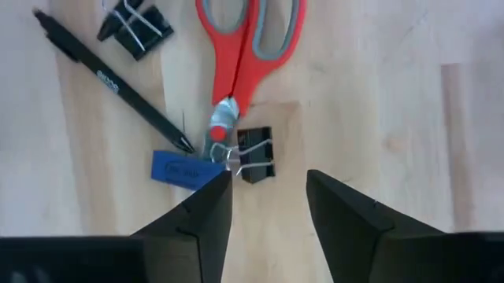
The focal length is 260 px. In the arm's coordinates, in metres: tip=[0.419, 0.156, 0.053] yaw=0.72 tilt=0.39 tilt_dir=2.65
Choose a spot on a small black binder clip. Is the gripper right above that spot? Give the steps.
Small black binder clip: pixel (256, 156)
Going straight down, the gripper lands at: (280, 168)
Error right in the image ≈ -0.015 m
Error up in the image ≈ 0.009 m
Image right, in the arm's axes = (cos(yaw), sin(yaw)) = (cos(0.72), sin(0.72)) = (0.752, 0.659)
Image up, in the arm's axes = (-sin(yaw), cos(yaw)) = (-0.659, 0.752)
Move = error right × image right + error up × image up = -0.015 × (0.752, 0.659) + 0.009 × (-0.659, 0.752) = (-0.017, -0.003) m
Goal = tip + move = (0.419, 0.156) + (-0.017, -0.003) = (0.402, 0.153) m
Distance to move = √((-0.017)² + (-0.003)²) = 0.017 m
Lined up (within 0.02 m)? 0.017 < 0.02, so yes
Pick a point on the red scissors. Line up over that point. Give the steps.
Red scissors: pixel (245, 47)
Going straight down, the gripper lands at: (280, 168)
Error right in the image ≈ -0.021 m
Error up in the image ≈ 0.076 m
Image right, in the arm's axes = (cos(yaw), sin(yaw)) = (cos(0.72), sin(0.72)) = (0.752, 0.659)
Image up, in the arm's axes = (-sin(yaw), cos(yaw)) = (-0.659, 0.752)
Move = error right × image right + error up × image up = -0.021 × (0.752, 0.659) + 0.076 × (-0.659, 0.752) = (-0.066, 0.043) m
Goal = tip + move = (0.419, 0.156) + (-0.066, 0.043) = (0.353, 0.199) m
Distance to move = √((-0.066)² + 0.043²) = 0.079 m
Lined up before moving (within 0.02 m)? 0.079 ≥ 0.02, so no
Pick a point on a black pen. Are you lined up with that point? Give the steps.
Black pen: pixel (111, 82)
Going straight down, the gripper lands at: (280, 168)
Error right in the image ≈ -0.110 m
Error up in the image ≈ 0.057 m
Image right, in the arm's axes = (cos(yaw), sin(yaw)) = (cos(0.72), sin(0.72)) = (0.752, 0.659)
Image up, in the arm's axes = (-sin(yaw), cos(yaw)) = (-0.659, 0.752)
Move = error right × image right + error up × image up = -0.110 × (0.752, 0.659) + 0.057 × (-0.659, 0.752) = (-0.120, -0.030) m
Goal = tip + move = (0.419, 0.156) + (-0.120, -0.030) = (0.299, 0.126) m
Distance to move = √((-0.120)² + (-0.030)²) = 0.124 m
Lined up (within 0.02 m)? 0.124 ≥ 0.02, so no
